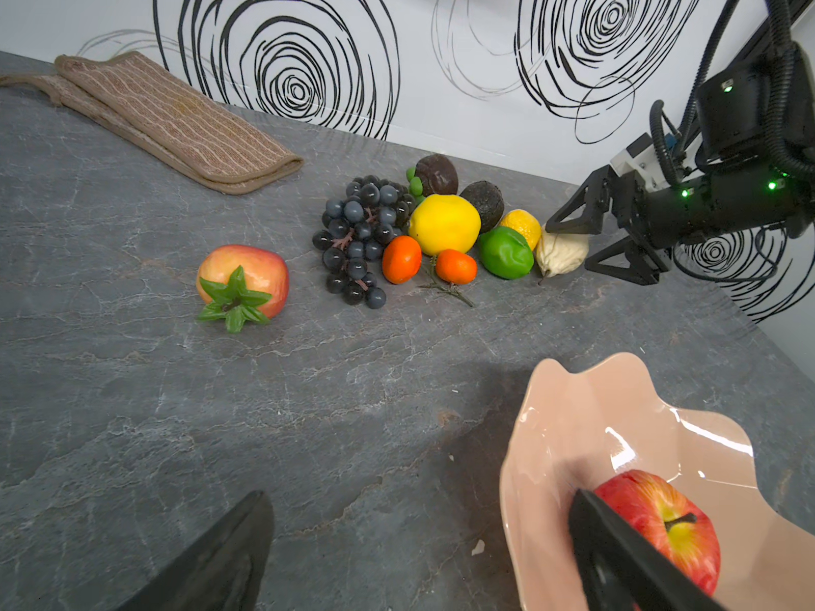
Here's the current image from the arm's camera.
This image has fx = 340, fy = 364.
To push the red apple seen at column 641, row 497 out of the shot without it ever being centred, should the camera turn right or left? left
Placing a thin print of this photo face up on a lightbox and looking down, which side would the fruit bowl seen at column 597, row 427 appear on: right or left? right
